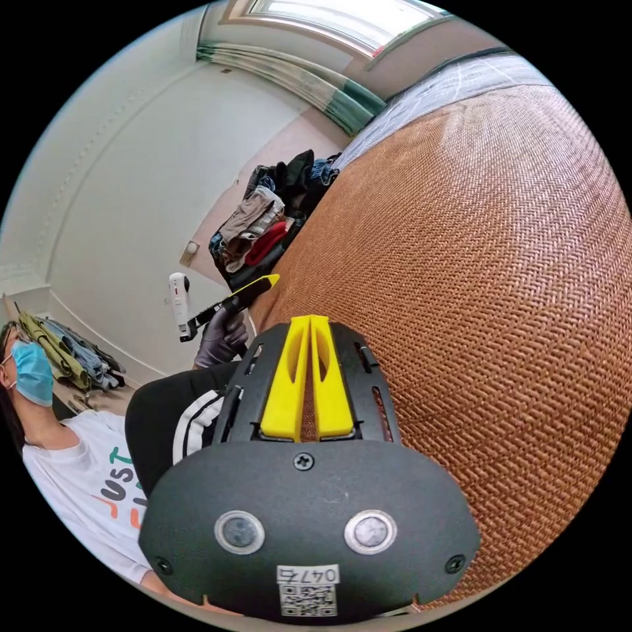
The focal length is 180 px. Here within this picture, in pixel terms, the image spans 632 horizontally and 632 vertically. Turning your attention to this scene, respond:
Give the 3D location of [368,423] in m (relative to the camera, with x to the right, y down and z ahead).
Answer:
(0.019, 0.038, 0.061)

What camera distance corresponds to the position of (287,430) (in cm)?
6.0

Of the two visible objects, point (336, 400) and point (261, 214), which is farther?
point (261, 214)

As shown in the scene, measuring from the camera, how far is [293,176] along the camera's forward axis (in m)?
0.61

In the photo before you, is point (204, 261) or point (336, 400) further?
point (204, 261)

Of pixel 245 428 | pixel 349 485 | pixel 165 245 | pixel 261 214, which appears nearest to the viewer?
pixel 349 485

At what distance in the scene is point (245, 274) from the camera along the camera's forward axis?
745 millimetres

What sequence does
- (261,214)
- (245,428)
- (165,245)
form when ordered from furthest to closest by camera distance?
(165,245)
(261,214)
(245,428)

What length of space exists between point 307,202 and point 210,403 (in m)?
0.78

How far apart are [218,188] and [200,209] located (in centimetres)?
24.0

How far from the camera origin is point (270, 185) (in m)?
0.61

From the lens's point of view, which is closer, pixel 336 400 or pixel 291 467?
pixel 291 467

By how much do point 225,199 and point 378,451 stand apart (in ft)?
6.05

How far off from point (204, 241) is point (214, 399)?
159.0cm

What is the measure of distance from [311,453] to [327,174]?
92.4 centimetres

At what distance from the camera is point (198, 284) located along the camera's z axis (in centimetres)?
142.3

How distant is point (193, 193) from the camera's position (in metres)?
1.16

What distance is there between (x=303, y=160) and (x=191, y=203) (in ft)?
4.05

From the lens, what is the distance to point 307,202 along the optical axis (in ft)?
2.25

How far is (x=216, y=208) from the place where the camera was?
128.4cm

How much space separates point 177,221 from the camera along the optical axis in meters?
1.19

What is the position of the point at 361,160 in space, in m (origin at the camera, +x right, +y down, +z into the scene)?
(0.148, -0.538, 0.472)

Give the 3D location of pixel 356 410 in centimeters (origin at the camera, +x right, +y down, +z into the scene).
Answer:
(1.5, 3.5, 6.5)
